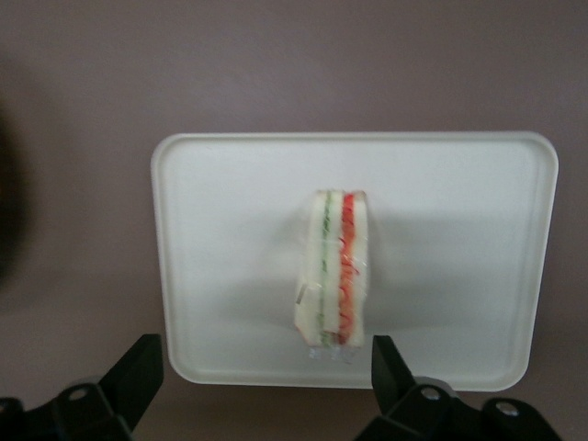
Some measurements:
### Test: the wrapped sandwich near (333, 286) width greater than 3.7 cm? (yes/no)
yes

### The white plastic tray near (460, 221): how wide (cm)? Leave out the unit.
27

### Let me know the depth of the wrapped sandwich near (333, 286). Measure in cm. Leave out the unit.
30

